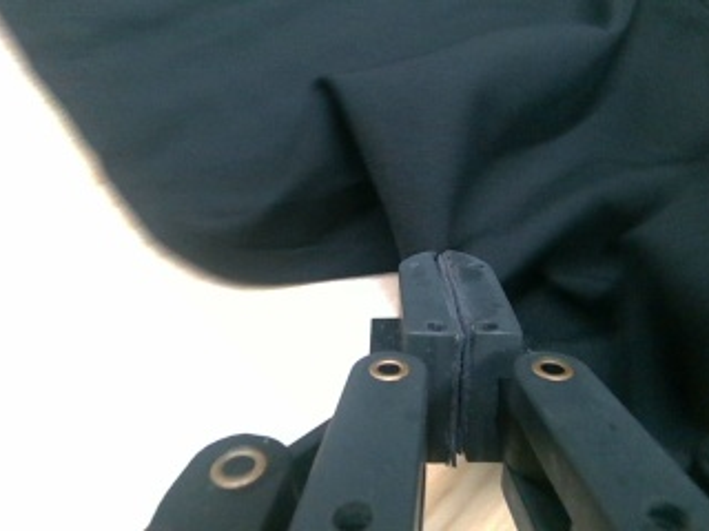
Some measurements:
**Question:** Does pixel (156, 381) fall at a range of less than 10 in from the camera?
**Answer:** Yes.

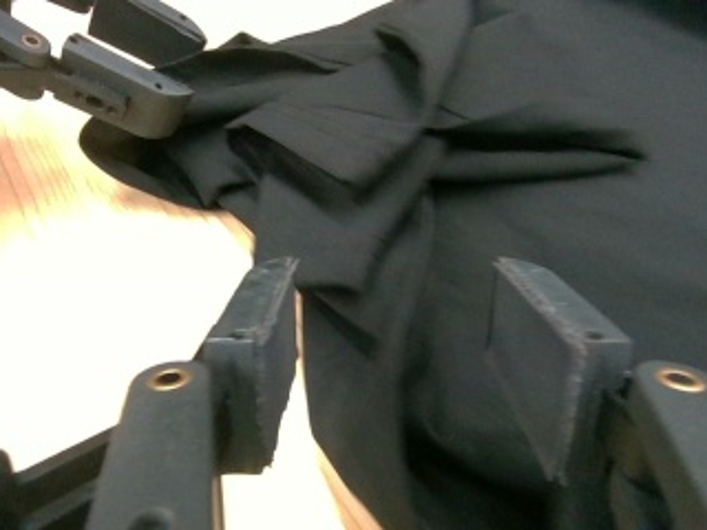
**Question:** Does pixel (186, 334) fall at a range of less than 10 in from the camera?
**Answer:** Yes.

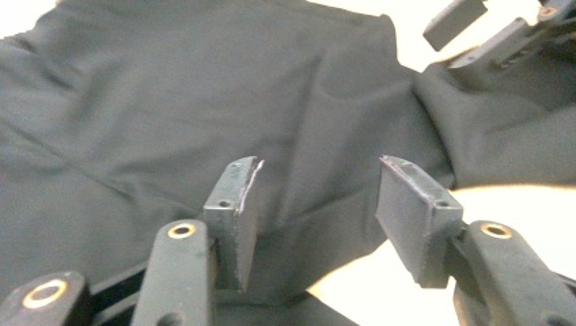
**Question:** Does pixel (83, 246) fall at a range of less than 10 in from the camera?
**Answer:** Yes.

